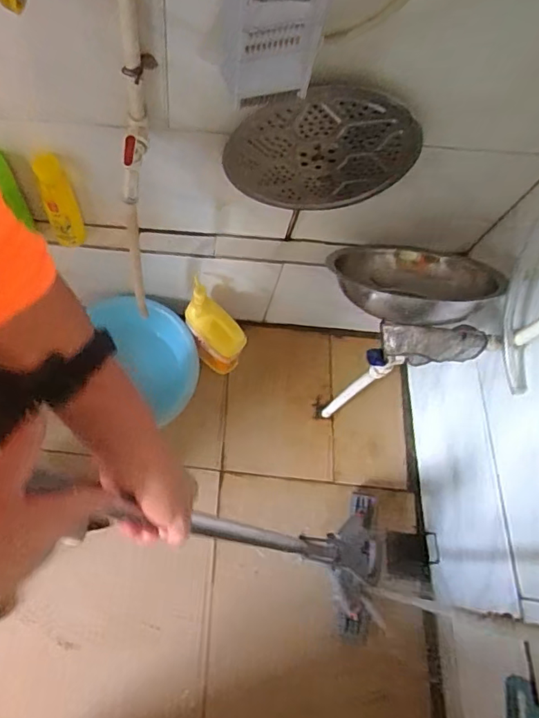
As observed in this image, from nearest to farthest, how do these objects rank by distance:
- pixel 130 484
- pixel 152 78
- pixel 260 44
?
1. pixel 130 484
2. pixel 260 44
3. pixel 152 78

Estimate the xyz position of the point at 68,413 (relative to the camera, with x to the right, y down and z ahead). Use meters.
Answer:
(-0.145, 0.038, 0.348)

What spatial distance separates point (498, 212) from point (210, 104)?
1.857 feet

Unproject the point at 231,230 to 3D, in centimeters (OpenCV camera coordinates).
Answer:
(-8.7, -26.1, 102.1)

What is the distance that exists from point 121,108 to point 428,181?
52.4cm

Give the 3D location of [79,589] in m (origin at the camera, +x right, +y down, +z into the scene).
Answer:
(-0.409, 0.479, 1.062)

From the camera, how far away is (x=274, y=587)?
3.568 ft

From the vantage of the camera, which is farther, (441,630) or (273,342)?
(273,342)

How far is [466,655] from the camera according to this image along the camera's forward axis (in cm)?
109.5

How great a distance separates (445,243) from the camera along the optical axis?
3.486 ft

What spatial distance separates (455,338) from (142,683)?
0.852 metres

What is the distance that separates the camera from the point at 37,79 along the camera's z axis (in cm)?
64.3

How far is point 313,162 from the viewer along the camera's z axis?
78.9 cm

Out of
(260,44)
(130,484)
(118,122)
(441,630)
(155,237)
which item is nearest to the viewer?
(130,484)

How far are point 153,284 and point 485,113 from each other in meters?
0.695

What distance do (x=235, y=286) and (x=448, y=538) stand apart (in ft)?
2.180

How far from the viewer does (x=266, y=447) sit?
49.70 inches

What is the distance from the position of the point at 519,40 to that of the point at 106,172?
1.976 feet

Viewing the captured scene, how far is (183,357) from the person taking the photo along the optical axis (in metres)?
1.214

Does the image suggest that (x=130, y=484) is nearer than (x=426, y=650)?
Yes

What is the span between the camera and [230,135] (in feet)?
2.362

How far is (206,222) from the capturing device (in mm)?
988

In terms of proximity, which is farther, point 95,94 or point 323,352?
point 323,352
